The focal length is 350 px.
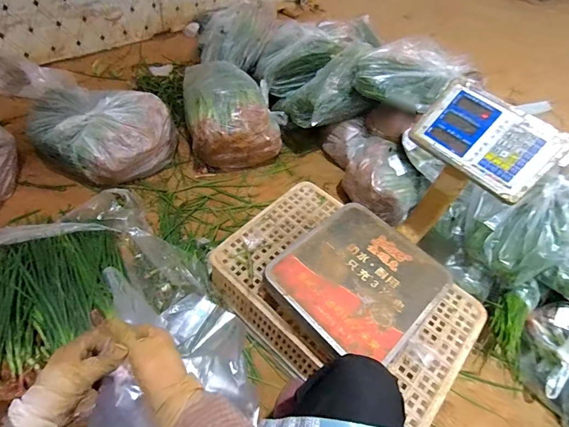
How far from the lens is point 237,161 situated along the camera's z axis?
47.46 inches

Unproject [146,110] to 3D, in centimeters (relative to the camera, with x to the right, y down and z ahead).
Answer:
(-46.8, -34.5, 113.2)

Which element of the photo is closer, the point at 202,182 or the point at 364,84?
the point at 364,84

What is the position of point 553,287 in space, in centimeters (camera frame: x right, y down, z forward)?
(67.6, 18.6, 94.2)

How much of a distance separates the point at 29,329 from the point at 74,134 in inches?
23.33

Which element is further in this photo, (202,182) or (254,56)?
(254,56)

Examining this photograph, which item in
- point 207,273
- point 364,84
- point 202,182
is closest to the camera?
point 207,273

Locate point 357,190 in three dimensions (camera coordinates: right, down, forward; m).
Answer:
(0.223, -0.073, 1.108)

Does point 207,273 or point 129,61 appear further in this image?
point 129,61

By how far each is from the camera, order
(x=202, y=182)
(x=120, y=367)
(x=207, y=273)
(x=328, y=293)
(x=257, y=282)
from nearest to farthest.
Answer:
(x=120, y=367), (x=328, y=293), (x=257, y=282), (x=207, y=273), (x=202, y=182)

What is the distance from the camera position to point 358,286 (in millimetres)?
752

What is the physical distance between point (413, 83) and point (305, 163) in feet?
1.44

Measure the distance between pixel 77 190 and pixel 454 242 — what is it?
120.9 cm

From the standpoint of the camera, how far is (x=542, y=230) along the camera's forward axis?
0.89m

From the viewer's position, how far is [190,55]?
65.28 inches

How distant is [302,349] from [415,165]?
2.162ft

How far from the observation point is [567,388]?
877 mm

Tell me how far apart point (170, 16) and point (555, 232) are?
1.79 meters

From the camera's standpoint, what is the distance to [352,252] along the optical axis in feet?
2.64

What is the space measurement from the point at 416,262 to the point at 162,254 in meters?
0.67

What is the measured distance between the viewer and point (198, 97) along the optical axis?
114.8cm

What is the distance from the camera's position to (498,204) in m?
0.94

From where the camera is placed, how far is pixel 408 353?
77.8 cm
